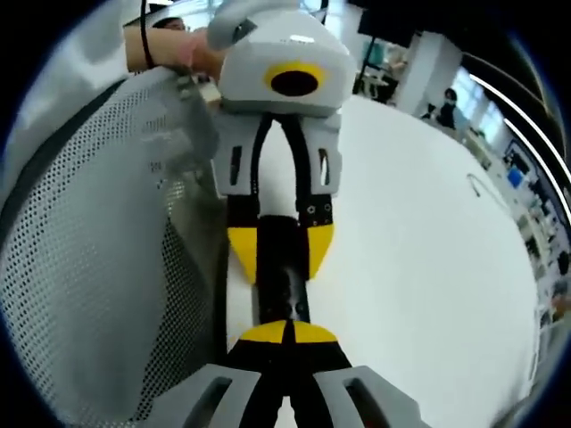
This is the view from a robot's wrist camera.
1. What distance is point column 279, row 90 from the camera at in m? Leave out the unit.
0.077
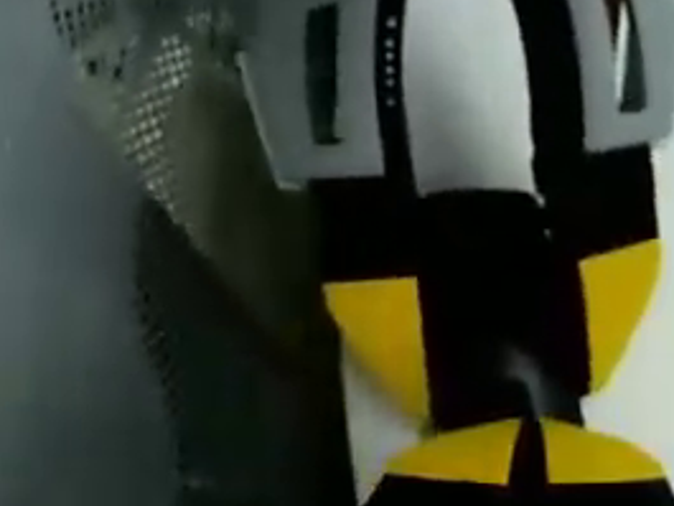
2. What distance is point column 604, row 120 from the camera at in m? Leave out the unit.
0.096
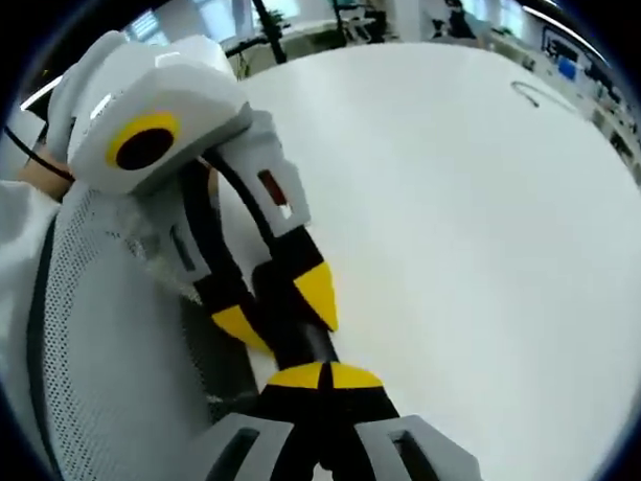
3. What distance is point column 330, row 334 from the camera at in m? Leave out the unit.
0.137
